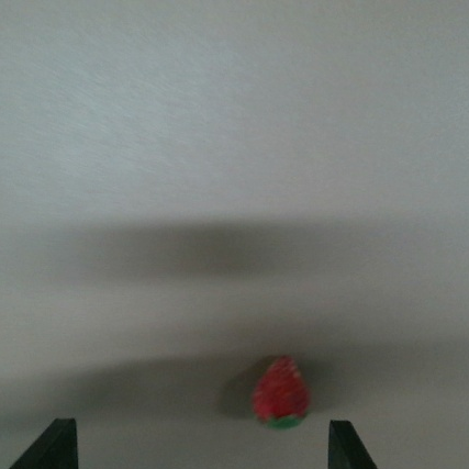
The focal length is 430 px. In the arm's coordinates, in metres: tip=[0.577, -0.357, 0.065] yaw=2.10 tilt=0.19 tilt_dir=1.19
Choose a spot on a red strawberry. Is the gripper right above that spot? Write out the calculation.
Red strawberry: pixel (279, 398)
Spot straight below the gripper: (196, 352)
Offset right in the image ≈ 0.043 m
Offset up in the image ≈ -0.020 m
Image right, in the arm's axes = (cos(yaw), sin(yaw)) = (cos(2.10), sin(2.10)) = (-0.505, 0.863)
Image up, in the arm's axes = (-sin(yaw), cos(yaw)) = (-0.863, -0.505)
Move = offset right × image right + offset up × image up = 0.043 × (-0.505, 0.863) + (-0.020) × (-0.863, -0.505) = (-0.004, 0.047) m
Goal = tip + move = (0.577, -0.357) + (-0.004, 0.047) = (0.573, -0.310) m
Length of the move = √((-0.004)² + 0.047²) = 0.047 m
Lined up (within 0.02 m)? 0.047 ≥ 0.02, so no
